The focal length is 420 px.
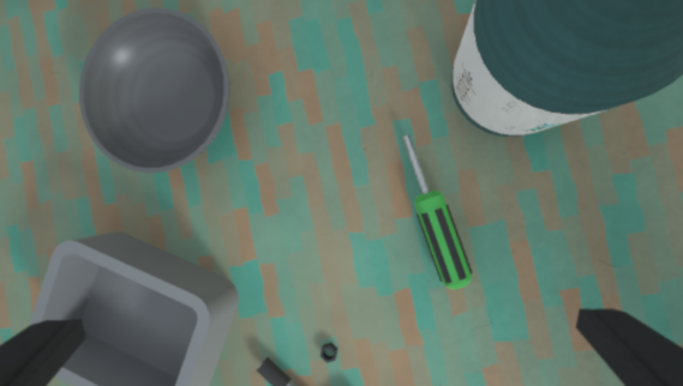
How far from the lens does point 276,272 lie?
272 mm

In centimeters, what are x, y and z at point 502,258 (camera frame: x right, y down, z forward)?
(9.5, 3.7, 24.6)

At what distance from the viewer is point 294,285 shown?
27.0 centimetres

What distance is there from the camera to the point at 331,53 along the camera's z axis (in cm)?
25.7

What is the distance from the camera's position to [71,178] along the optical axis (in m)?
0.296

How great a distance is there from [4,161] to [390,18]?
29.6 cm

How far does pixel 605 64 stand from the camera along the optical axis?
109 mm

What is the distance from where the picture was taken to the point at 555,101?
0.413 feet

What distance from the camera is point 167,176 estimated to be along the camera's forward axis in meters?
0.283

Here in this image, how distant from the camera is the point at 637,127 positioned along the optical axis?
22.8cm

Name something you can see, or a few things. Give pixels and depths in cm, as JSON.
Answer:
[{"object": "bowl", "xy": [154, 90], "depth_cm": 27.6}, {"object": "nut", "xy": [325, 356], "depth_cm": 26.6}, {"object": "screwdriver", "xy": [439, 230], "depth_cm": 23.4}, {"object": "tray", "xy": [138, 323], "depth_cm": 28.9}, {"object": "bottle", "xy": [603, 0], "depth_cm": 9.5}]

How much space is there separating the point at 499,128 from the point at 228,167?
16.9 centimetres

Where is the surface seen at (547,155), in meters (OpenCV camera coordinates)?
(0.120, -0.023, 0.238)
